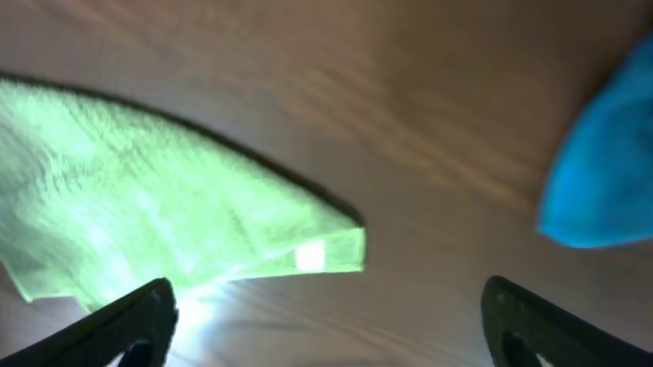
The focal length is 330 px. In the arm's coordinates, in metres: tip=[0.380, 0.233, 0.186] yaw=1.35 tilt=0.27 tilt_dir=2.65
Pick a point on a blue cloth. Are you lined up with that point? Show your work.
Blue cloth: pixel (597, 200)
Going straight down, the gripper lands at: (308, 184)
Error right in the picture ~ 0.260 m
Error up in the picture ~ -0.013 m
Picture right, in the arm's axes = (cos(yaw), sin(yaw)) = (cos(1.35), sin(1.35)) = (0.219, 0.976)
Picture up, in the arm's axes = (-sin(yaw), cos(yaw)) = (-0.976, 0.219)
Move = error right * picture right + error up * picture up = 0.260 * (0.219, 0.976) + (-0.013) * (-0.976, 0.219) = (0.070, 0.251) m
Target = tip + move = (0.380, 0.233) + (0.070, 0.251) = (0.450, 0.484) m
Length of the move = sqrt(0.070**2 + 0.251**2) = 0.261 m
Lined up (within 0.02 m)? 0.261 >= 0.02, so no
